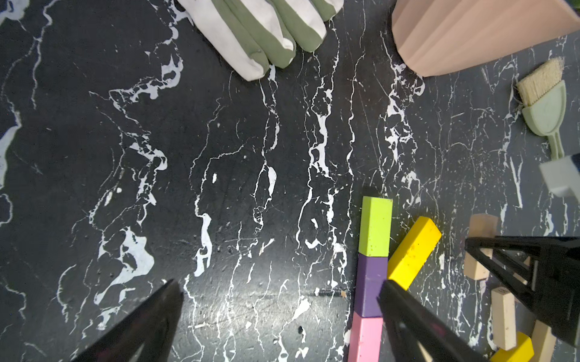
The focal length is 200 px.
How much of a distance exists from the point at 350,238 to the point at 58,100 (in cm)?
28.5

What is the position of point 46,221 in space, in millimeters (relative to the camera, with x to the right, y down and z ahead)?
(-178, 31, 151)

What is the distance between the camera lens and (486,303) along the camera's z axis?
0.298 m

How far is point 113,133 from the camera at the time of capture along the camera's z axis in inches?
6.48

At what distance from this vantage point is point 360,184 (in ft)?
0.770

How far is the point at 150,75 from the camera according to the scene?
0.173 metres

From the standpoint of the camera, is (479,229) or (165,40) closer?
(165,40)

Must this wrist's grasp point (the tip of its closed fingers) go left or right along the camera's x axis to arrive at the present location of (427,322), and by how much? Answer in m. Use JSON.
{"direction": "right", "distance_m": 0.050}

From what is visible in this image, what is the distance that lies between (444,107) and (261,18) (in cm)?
26.0

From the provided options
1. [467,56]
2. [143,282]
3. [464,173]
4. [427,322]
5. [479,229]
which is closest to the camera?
[427,322]

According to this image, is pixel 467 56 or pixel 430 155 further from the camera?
pixel 430 155

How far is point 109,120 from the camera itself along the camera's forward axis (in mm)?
164

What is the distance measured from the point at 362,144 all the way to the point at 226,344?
0.778 feet

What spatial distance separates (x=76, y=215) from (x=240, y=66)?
17.5 centimetres

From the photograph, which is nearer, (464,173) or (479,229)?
(479,229)

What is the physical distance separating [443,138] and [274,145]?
237 mm

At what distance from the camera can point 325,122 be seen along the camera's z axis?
0.222 meters

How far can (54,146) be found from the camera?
0.503ft

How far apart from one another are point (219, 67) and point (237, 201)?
0.118 meters

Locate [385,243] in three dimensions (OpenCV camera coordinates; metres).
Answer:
(0.112, 0.069, 0.225)

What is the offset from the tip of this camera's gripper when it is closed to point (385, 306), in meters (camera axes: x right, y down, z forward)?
(0.048, 0.007, 0.001)

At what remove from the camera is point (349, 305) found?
228mm

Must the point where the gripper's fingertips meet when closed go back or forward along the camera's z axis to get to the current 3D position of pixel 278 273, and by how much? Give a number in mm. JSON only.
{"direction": "forward", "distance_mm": 109}

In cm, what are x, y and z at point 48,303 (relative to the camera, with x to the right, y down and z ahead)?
(-17.6, 8.9, 15.1)

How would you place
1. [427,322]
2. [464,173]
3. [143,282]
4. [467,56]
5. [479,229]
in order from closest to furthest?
[427,322] < [143,282] < [467,56] < [479,229] < [464,173]

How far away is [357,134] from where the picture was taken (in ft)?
0.768

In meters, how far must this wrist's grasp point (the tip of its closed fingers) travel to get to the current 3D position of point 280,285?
0.121
